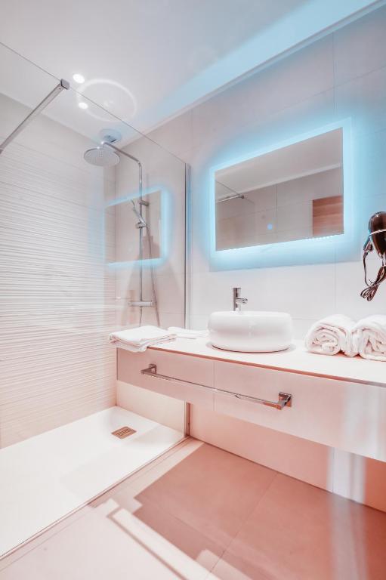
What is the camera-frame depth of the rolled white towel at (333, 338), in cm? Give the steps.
Opposite edges: (305, 338), (353, 338)
Physical span across the line of sight ~ 18.9 cm
Span in pixels = 353 - 305 = 48 px
Focal length ~ 270 px
Distance = focal length * physical span / span in pixels = 270 * 18.9 / 48 = 106.3 cm
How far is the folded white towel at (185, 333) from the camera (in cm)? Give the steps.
Opposite edges: (167, 330), (207, 334)
Physical span across the line of sight ~ 22.5 cm
Span in pixels = sqrt((207 - 167)**2 + (334 - 330)**2) = 40 px
Distance = focal length * physical span / span in pixels = 270 * 22.5 / 40 = 151.9 cm
